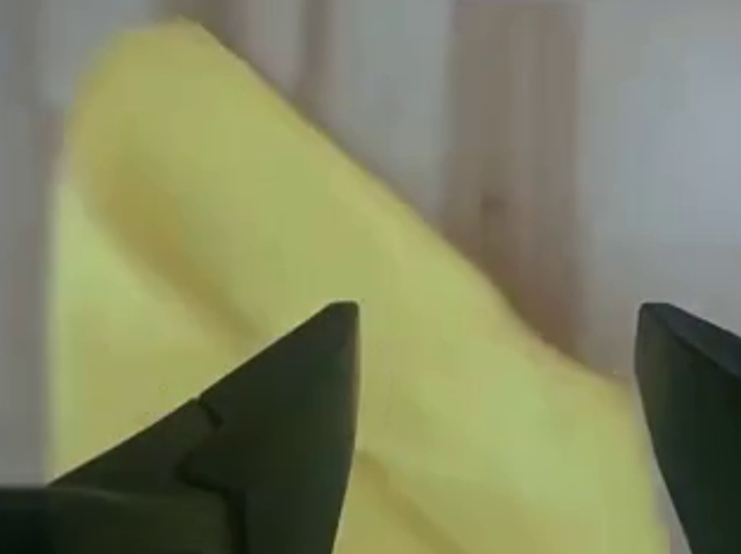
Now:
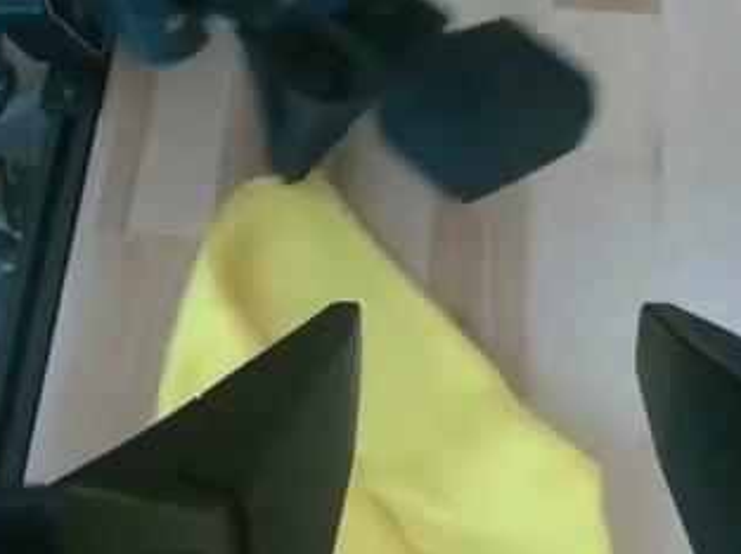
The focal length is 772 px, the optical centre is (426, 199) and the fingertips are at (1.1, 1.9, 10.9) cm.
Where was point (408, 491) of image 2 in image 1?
[392, 438]
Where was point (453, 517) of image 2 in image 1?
[456, 471]
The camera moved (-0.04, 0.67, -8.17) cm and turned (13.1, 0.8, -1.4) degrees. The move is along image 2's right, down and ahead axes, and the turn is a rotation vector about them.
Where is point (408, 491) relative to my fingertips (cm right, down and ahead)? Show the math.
Same point in image 1: (392, 438)
Lens distortion: small
Corrected for the turn = (392, 438) rotated by (-13.1, -0.8, 1.4) degrees = (368, 649)
Disparity in y = 649 - 491 = 158 px
Pixels from centre = 649 - 199 = 450 px
Depth = (focal length * move down - pixels from centre * move ahead) / disparity = (772 * 0.67 - 450 * (-8.17)) / 158 = (517.24 - (-3676.5)) / 158 = 4193.74 / 158 = 26.5 cm
Right of the camera = (x - centre x) * depth / focal length = (408 - 426) * 26.5 / 772 = -0.6 cm
Down from the camera = (y - centre y) * depth / focal length = (491 - 199) * 26.5 / 772 = 10.0 cm
Offset = (right, down, depth) - fingertips = (-0.6, 10.0, 26.5) - (1.1, 1.9, 10.9) = (-1.7, 8.1, 15.6) cm
Between the fingers? no
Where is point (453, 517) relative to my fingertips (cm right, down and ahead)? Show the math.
Same point in image 1: (456, 471)
Lens distortion: small
Corrected for the turn = (456, 471) rotated by (-13.1, -0.8, 1.4) degrees = (438, 691)
Disparity in y = 691 - 517 = 174 px
Pixels from centre = 691 - 199 = 492 px
Depth = (focal length * move down - pixels from centre * move ahead) / disparity = (772 * 0.67 - 492 * (-8.17)) / 174 = (517.24 - (-4019.64)) / 174 = 4536.88 / 174 = 26.1 cm
Right of the camera = (x - centre x) * depth / focal length = (453 - 426) * 26.1 / 772 = 0.9 cm
Down from the camera = (y - centre y) * depth / focal length = (517 - 199) * 26.1 / 772 = 10.8 cm
Offset = (right, down, depth) - fingertips = (0.9, 10.8, 26.1) - (1.1, 1.9, 10.9) = (-0.2, 8.9, 15.2) cm
Between the fingers? no
